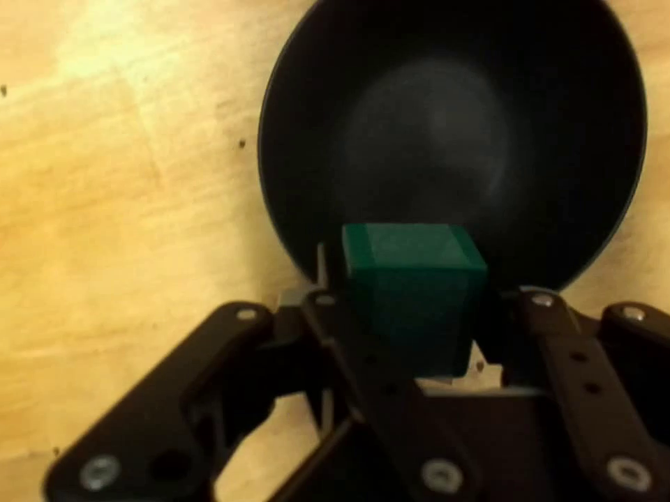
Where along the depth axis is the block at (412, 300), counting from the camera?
14.0 cm.
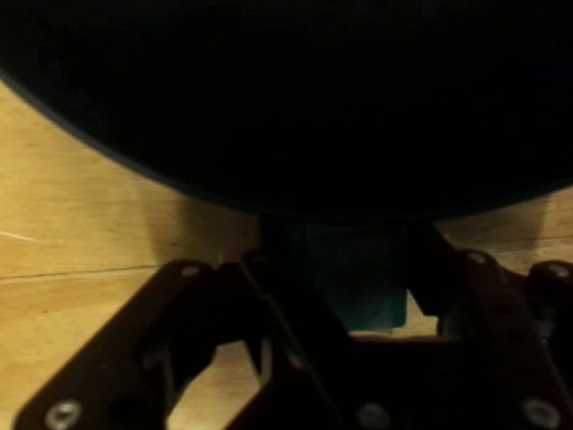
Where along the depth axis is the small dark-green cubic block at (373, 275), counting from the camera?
14.5 cm.
